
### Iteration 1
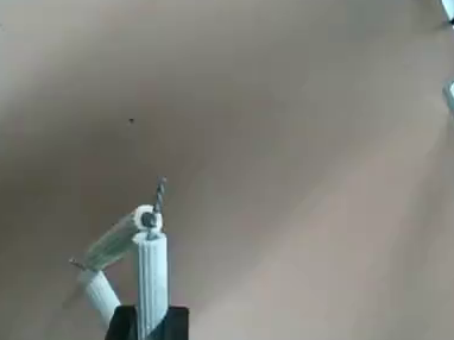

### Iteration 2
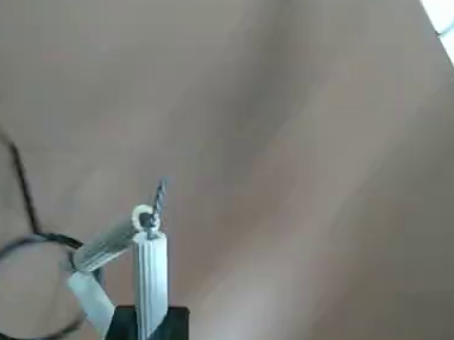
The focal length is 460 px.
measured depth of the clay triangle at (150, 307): 14 cm.
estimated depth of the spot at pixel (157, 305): 14 cm.
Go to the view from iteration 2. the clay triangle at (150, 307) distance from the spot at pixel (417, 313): 75 cm.
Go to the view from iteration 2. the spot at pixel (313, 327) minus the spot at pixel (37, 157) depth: 27 cm.
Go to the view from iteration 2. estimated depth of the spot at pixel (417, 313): 78 cm.
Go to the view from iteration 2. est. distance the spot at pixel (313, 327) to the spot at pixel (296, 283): 9 cm.
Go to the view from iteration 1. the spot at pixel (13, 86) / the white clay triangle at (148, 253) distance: 24 cm.
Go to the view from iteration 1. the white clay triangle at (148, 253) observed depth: 14 cm.
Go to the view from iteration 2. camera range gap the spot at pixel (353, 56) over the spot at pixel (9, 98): 19 cm.
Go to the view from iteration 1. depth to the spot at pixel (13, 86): 32 cm.
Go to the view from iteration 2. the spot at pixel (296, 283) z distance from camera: 60 cm.
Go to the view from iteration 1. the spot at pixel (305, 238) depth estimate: 46 cm.
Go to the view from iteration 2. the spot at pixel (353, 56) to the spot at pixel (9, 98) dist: 37 cm.
